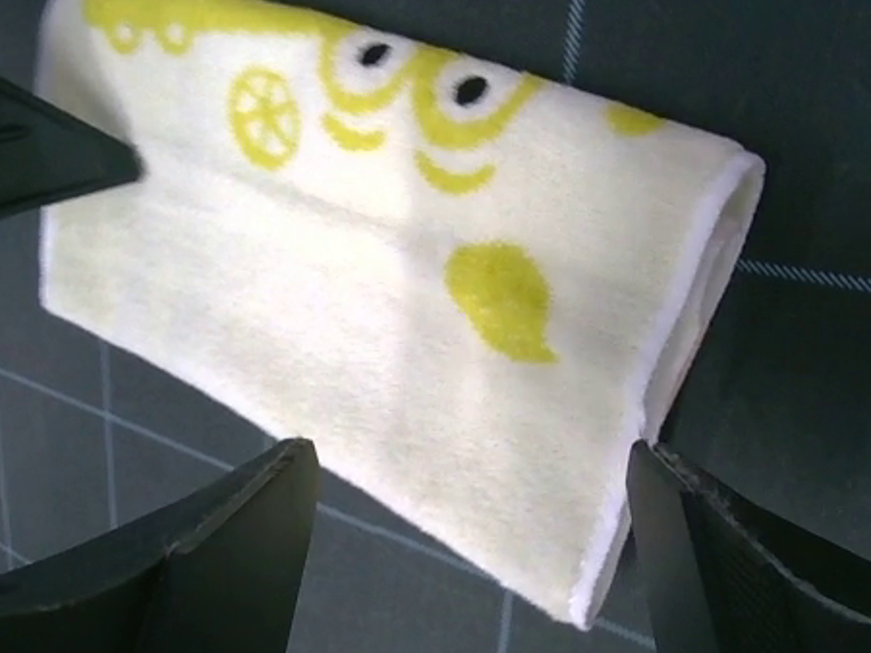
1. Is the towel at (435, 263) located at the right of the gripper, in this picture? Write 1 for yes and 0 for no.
0
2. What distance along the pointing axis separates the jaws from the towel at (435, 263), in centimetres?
7.2
